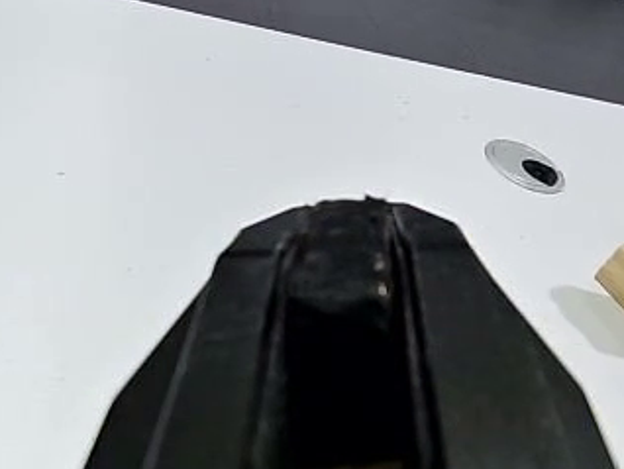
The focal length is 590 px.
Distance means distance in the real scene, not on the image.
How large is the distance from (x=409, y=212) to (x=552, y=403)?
0.035m

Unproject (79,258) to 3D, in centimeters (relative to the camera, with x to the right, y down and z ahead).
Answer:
(-8.8, 0.9, 24.4)

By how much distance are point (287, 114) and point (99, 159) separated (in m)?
0.122

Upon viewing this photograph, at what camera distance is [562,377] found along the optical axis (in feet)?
0.198

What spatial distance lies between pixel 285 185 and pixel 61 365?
0.472 feet

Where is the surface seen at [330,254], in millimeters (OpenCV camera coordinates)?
(2, 2, 75)

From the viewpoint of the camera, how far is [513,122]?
460 mm

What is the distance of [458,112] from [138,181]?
10.18 inches

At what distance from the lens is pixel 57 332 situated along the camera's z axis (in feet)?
0.711

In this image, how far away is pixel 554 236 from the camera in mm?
350

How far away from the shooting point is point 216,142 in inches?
12.96

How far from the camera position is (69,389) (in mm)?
202

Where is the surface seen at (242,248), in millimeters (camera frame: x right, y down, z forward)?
(-9, 2, 81)

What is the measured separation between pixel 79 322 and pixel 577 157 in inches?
14.87

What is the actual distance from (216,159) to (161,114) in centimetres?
4.5

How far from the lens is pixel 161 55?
383mm

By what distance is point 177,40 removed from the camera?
40.5 cm

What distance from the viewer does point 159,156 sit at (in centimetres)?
30.7
